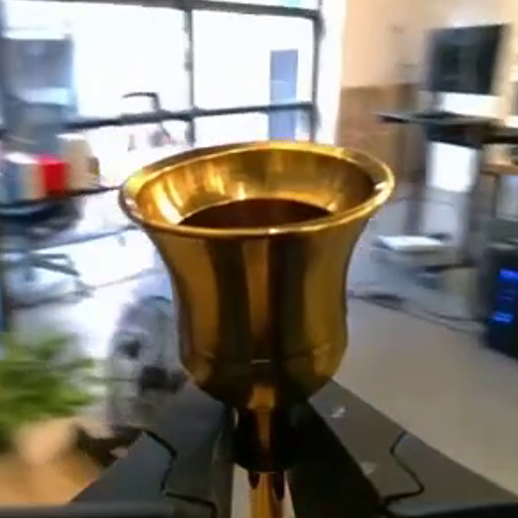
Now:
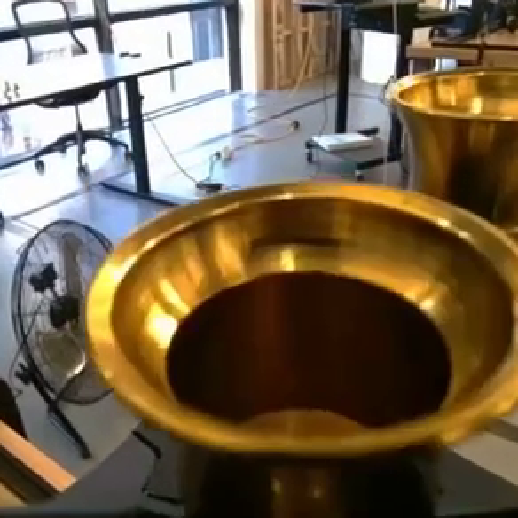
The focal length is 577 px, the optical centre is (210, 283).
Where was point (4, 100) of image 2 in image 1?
[105, 182]
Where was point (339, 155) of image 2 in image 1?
[407, 256]
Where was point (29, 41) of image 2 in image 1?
[129, 131]
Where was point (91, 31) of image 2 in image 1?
[180, 124]
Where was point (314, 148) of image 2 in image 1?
[382, 247]
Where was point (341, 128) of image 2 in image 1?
[411, 231]
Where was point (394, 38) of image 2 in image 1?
[468, 151]
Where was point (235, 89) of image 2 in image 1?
hidden
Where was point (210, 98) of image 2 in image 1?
hidden
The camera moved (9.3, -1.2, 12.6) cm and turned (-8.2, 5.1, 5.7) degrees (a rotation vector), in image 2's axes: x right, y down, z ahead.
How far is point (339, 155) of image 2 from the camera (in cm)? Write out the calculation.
Same point in image 1: (407, 256)
Lens distortion: small
With the camera's turn undone = (407, 256) rotated by (8.2, -5.1, -5.7) degrees = (347, 157)
Disparity in x = 347 - 339 = 8 px, too small to triangulate
Estimated depth: about 357.4 cm
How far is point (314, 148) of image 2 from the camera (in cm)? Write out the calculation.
Same point in image 1: (382, 247)
Lens distortion: small
With the camera's turn undone = (382, 247) rotated by (8.2, -5.1, -5.7) degrees = (322, 150)
Disparity in x = 322 - 314 = 8 px, too small to triangulate
Estimated depth: about 371.6 cm
